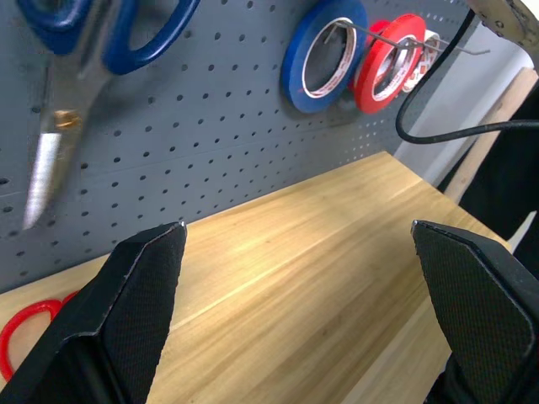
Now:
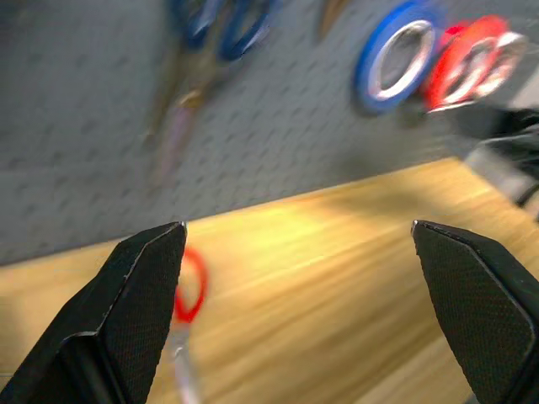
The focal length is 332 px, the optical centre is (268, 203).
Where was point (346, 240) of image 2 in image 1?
[289, 252]
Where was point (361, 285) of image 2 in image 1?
[309, 300]
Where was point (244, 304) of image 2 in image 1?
[181, 345]
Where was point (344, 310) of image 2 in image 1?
[294, 331]
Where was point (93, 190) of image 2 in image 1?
out of view
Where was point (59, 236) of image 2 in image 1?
out of view
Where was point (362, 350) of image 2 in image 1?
[316, 374]
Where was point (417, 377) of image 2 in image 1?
[374, 392]
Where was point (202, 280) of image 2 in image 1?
hidden
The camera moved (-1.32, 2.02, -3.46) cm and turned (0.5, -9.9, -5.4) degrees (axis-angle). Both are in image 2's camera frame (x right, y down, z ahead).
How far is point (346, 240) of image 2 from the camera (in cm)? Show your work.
Match in image 1: (289, 252)
Lens distortion: small
Corrected for the turn = (289, 252) rotated by (-0.5, 9.9, 5.4) degrees = (343, 261)
Shift in y = 261 − 240 = 21 px
Pixels from centre = 261 − 203 = 58 px
Depth = (focal length × move down − pixels from centre × move ahead) / shift = (332 × 2.02 − 58 × (-3.46)) / 21 = (670.64 − (-200.68)) / 21 = 871.32 / 21 = 41.5 cm
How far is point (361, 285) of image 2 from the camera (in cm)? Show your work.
Match in image 1: (309, 300)
Lens distortion: small
Corrected for the turn = (309, 300) rotated by (-0.5, 9.9, 5.4) degrees = (359, 313)
Shift in y = 313 − 285 = 28 px
Pixels from centre = 313 − 203 = 110 px
Depth = (focal length × move down − pixels from centre × move ahead) / shift = (332 × 2.02 − 110 × (-3.46)) / 28 = (670.64 − (-380.6)) / 28 = 1051.24 / 28 = 37.5 cm
